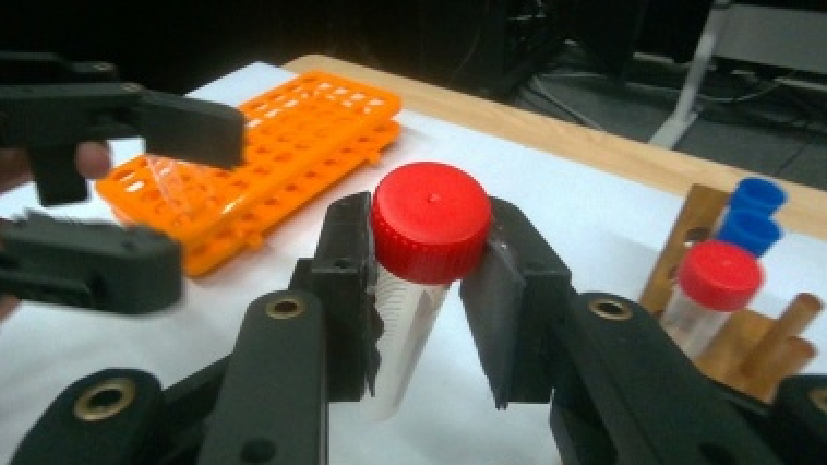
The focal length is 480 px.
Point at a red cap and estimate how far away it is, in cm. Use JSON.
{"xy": [718, 269], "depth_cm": 14.5}
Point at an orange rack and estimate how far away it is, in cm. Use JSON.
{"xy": [319, 129], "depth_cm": 40.0}
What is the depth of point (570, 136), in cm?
48.2
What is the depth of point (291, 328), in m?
0.063
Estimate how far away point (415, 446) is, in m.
0.239
